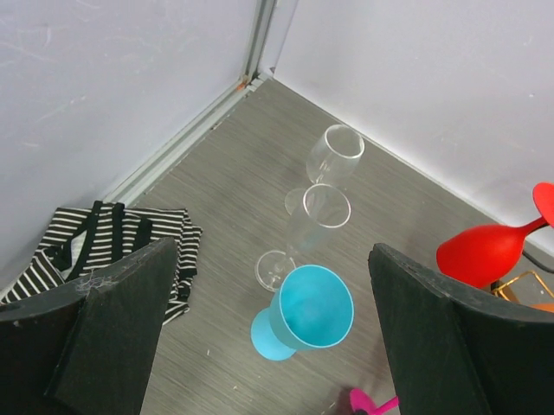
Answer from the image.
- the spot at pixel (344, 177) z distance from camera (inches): 19
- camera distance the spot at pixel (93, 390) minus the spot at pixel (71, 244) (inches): -15
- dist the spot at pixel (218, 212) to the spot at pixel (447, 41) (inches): 19
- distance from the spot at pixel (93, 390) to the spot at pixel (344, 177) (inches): 17
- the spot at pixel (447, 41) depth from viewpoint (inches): 22
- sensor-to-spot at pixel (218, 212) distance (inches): 22
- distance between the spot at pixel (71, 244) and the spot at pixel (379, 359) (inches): 19
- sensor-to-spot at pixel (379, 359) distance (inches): 20
